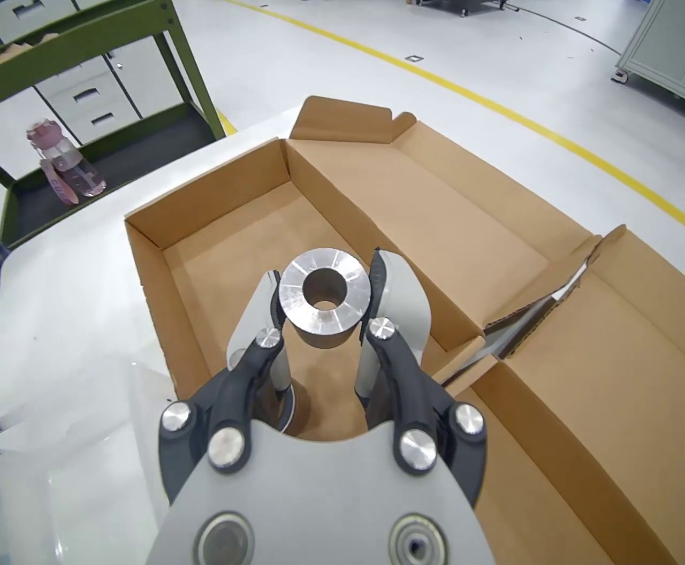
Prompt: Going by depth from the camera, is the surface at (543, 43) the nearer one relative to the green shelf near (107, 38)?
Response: No.

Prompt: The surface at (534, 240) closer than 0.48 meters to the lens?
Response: Yes.

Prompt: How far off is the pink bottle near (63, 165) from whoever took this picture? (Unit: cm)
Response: 63.9 centimeters.

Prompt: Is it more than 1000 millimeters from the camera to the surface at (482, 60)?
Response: Yes.

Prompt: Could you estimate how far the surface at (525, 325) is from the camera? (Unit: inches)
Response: 6.8 inches.

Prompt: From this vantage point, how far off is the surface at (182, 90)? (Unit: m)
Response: 0.895 meters.

